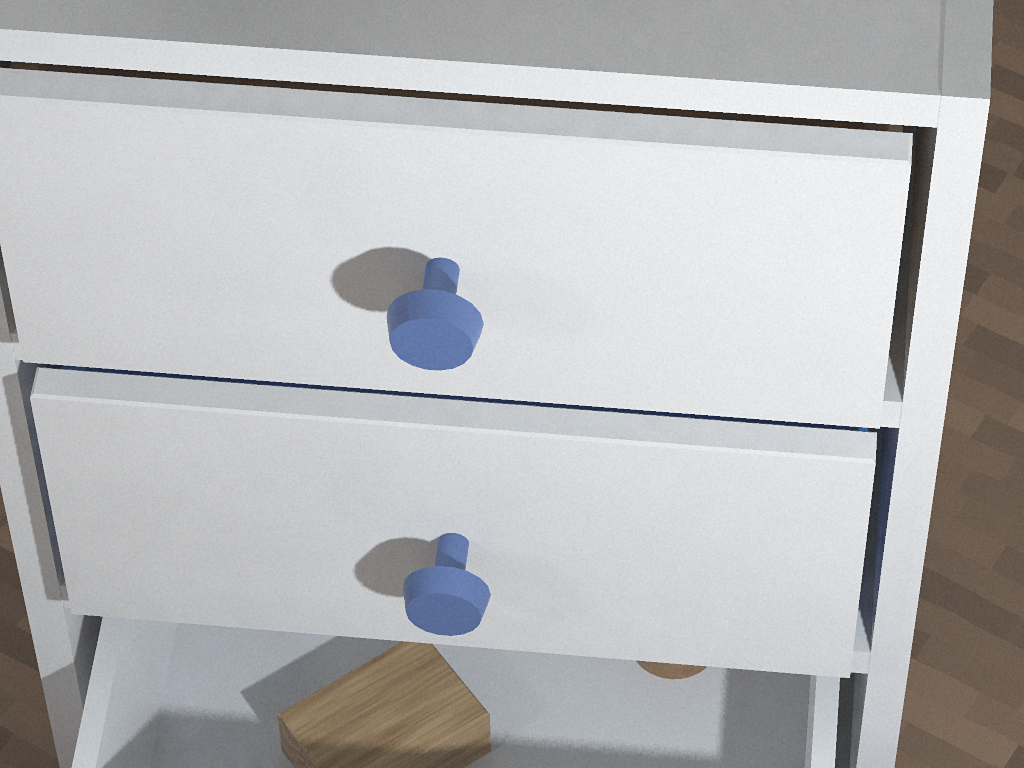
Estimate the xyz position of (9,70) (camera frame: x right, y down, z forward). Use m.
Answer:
(-0.140, -0.087, 1.009)

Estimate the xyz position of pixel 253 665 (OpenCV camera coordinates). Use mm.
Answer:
(-97, 106, 1361)

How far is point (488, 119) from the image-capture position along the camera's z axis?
99.6 cm

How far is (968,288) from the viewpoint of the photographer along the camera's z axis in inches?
58.55

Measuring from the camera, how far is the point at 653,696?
1.350m

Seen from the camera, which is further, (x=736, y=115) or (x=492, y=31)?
(x=736, y=115)

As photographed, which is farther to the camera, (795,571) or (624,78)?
(795,571)

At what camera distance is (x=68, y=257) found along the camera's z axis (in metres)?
1.057

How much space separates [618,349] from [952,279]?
10.0 cm

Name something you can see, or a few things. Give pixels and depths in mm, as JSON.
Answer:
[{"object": "block", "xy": [389, 716], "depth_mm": 1314}]

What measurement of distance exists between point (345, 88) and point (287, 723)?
26.5cm

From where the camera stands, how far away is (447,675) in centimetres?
132.4

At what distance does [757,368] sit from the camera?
106.5cm

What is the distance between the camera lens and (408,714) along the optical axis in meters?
1.315

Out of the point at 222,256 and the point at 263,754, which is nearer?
the point at 222,256

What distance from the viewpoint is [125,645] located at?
1.262 metres

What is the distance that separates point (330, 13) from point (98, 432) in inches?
7.43

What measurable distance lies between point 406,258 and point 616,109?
0.471 feet
